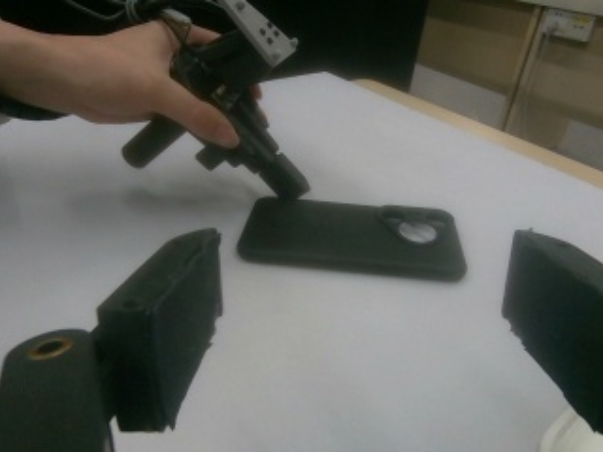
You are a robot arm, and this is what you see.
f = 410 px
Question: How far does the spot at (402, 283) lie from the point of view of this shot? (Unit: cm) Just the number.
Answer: 28.0

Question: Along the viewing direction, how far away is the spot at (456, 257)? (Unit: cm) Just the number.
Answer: 28.9

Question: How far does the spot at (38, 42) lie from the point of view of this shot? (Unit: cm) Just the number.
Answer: 26.8

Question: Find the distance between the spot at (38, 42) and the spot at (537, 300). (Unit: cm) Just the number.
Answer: 31.3

